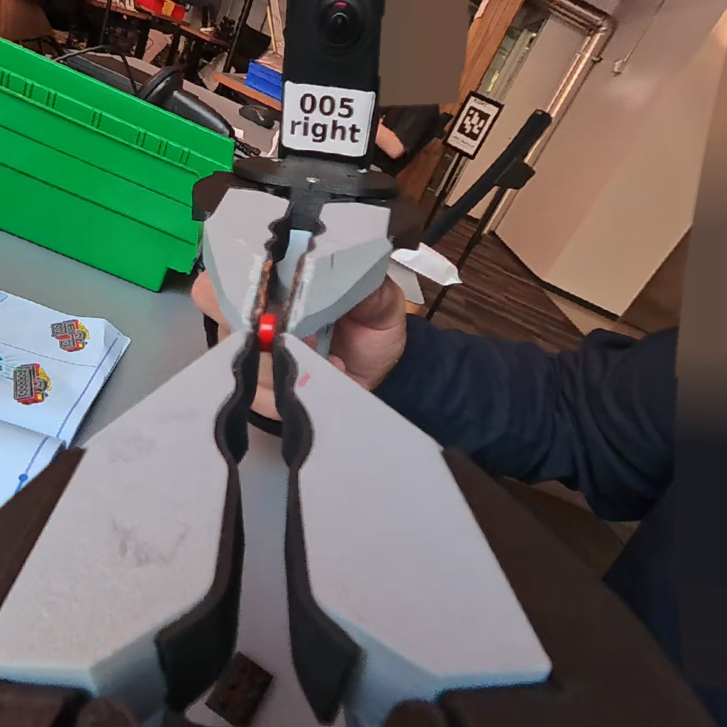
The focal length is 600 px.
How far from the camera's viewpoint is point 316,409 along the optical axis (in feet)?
0.340

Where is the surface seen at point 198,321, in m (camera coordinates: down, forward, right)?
(-0.032, 0.450, -0.131)

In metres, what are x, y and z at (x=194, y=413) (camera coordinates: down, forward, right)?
(0.009, 0.099, -0.030)

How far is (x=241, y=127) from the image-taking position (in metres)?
1.280

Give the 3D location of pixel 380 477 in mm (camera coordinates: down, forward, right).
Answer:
(17, 91, 2)

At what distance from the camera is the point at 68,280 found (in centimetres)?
40.6

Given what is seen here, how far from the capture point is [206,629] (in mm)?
67

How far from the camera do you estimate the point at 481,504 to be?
0.089 metres

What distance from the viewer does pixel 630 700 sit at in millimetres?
65

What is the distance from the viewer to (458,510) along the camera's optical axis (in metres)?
0.086

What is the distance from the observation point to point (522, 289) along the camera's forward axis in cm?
522.9

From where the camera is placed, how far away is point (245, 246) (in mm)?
178
